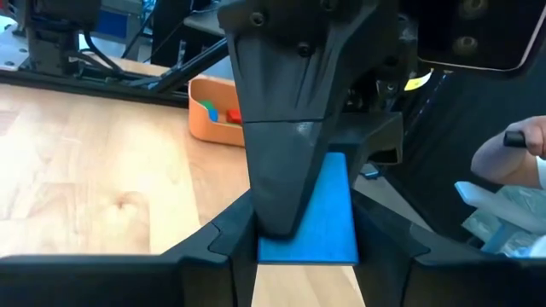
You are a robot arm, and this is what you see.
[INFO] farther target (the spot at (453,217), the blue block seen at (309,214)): The spot at (453,217).
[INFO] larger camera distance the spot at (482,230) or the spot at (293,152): The spot at (482,230).
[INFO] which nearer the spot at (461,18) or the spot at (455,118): The spot at (461,18).
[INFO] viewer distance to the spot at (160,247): 24.6 cm.
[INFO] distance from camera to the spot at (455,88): 196.2 cm.
